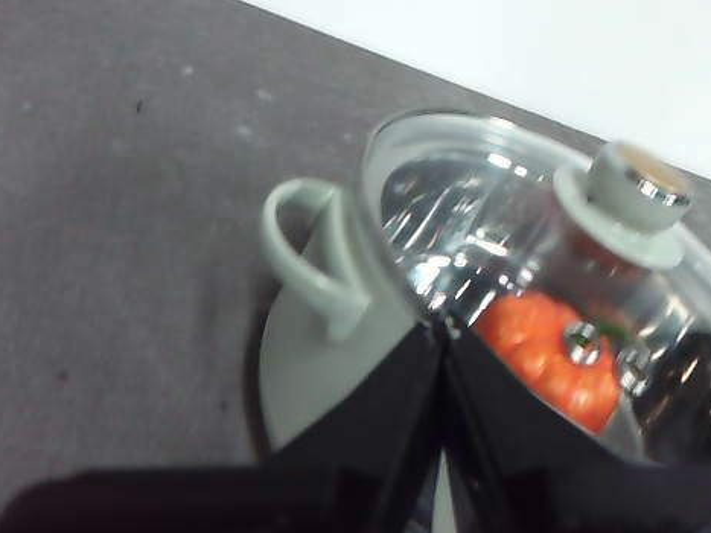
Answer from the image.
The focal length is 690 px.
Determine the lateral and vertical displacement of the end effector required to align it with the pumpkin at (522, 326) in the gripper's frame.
Right by 0.039m / down by 0.103m.
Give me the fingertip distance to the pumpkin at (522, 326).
~0.204m.
